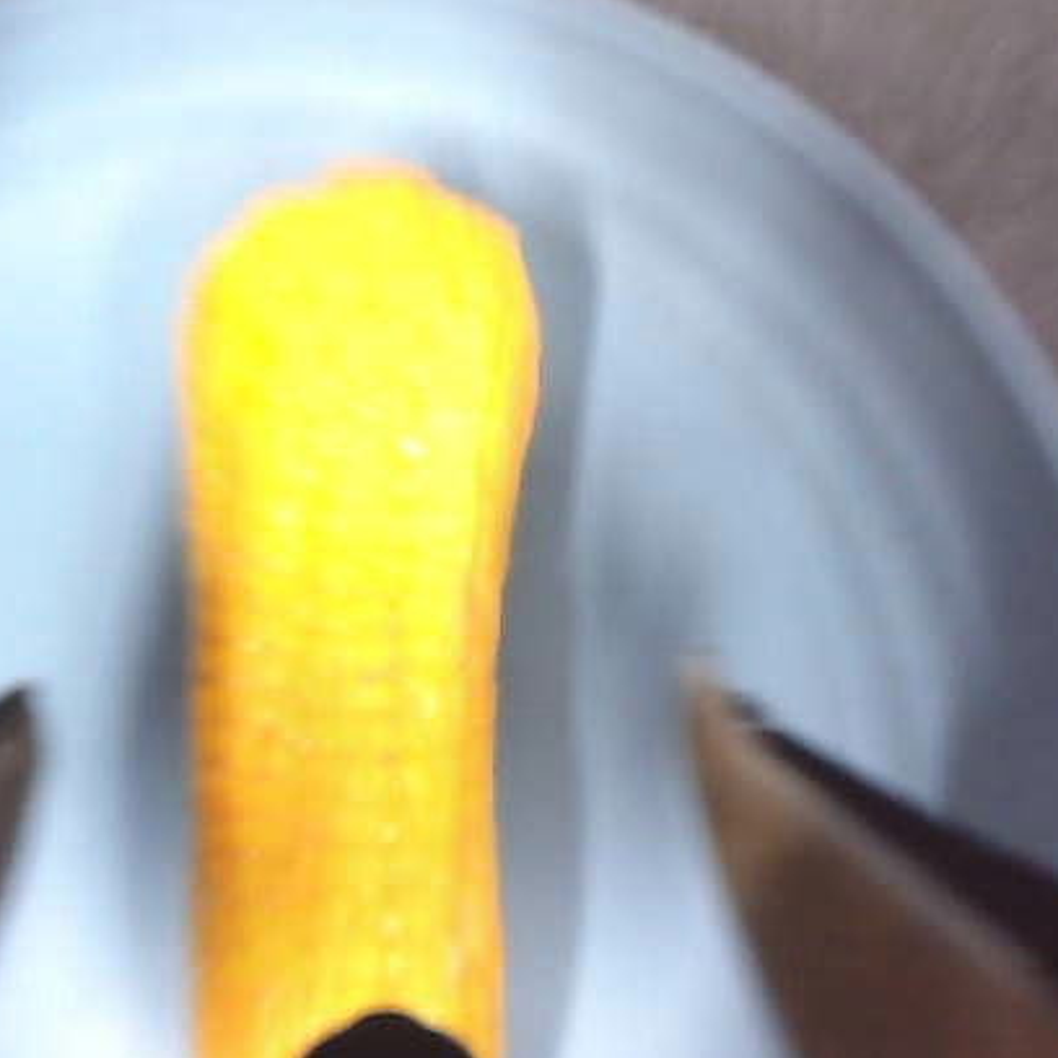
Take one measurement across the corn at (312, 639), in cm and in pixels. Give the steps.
Actual size ≈ 3.2 cm
Opposite edges: (195, 639), (496, 639)
Size in pixels = 496 - 195 = 301 px
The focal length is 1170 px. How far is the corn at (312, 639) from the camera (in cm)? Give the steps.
Distance = focal length × actual size / size in pixels = 1170 × 3.2 / 301 = 12.4 cm
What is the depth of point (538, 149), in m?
0.149
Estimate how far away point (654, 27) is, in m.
0.137
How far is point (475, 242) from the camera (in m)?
0.125
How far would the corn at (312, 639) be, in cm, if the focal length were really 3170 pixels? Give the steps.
Distance = focal length × actual size / size in pixels = 3170 × 3.2 / 301 = 33.7 cm
